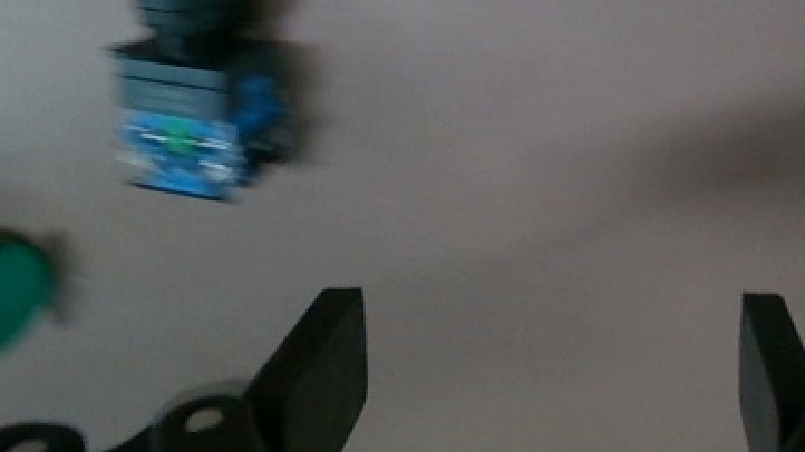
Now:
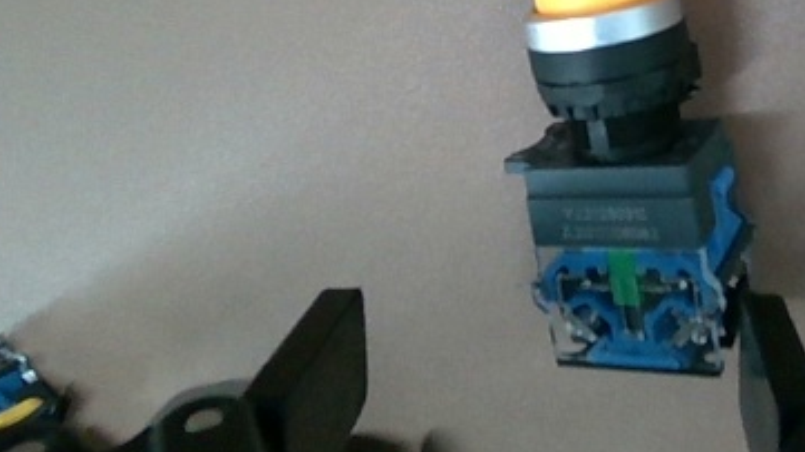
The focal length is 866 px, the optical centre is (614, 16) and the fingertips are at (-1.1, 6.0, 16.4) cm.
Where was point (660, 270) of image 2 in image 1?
[204, 134]
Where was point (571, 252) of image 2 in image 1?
[143, 115]
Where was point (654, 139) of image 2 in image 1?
[213, 51]
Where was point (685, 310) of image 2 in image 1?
[214, 160]
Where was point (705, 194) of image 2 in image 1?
[238, 92]
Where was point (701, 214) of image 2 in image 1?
[232, 104]
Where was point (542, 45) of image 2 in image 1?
out of view
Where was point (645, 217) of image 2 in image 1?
[193, 100]
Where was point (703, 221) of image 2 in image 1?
[233, 108]
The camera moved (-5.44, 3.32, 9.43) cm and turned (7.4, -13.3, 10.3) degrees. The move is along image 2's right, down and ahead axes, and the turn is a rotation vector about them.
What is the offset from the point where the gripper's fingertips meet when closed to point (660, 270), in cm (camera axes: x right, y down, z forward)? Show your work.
Same point in image 1: (204, 134)
Lens distortion: small
Corrected for the turn = (204, 134) rotated by (-7.4, 13.3, -10.3) degrees = (456, 289)
Shift in x = 456 - 660 = -204 px
Pixels from centre = 456 - 614 = -158 px
Depth = (focal length · move right - pixels from centre · move ahead) / shift = (866 · (-5.44) - (-158) · 9.43) / (-204) = (-4711.04 - (-1489.94)) / (-204) = -3221.1 / (-204) = 15.8 cm
Right of the camera = (x - centre x) · depth / focal length = (660 - 614) · 15.8 / 866 = 0.8 cm
Down from the camera = (y - centre y) · depth / focal length = (270 - 16) · 15.8 / 866 = 4.6 cm
From the fingertips = (right, down, depth) - fingertips = (0.8, 4.6, 15.8) - (-1.1, 6.0, 16.4) = (1.9, -1.4, -0.6) cm
Between the fingers? maybe
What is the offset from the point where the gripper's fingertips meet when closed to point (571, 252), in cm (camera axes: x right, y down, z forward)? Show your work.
Same point in image 1: (143, 115)
Lens distortion: small
Corrected for the turn = (143, 115) rotated by (-7.4, 13.3, -10.3) degrees = (401, 278)
Shift in x = 401 - 571 = -170 px
Pixels from centre = 401 - 614 = -213 px
Depth = (focal length · move right - pixels from centre · move ahead) / shift = (866 · (-5.44) - (-213) · 9.43) / (-170) = (-4711.04 - (-2008.59)) / (-170) = -2702.45 / (-170) = 15.9 cm
Right of the camera = (x - centre x) · depth / focal length = (571 - 614) · 15.9 / 866 = -0.8 cm
Down from the camera = (y - centre y) · depth / focal length = (252 - 16) · 15.9 / 866 = 4.3 cm
From the fingertips = (right, down, depth) - fingertips = (-0.8, 4.3, 15.9) - (-1.1, 6.0, 16.4) = (0.3, -1.7, -0.5) cm
Between the fingers? maybe
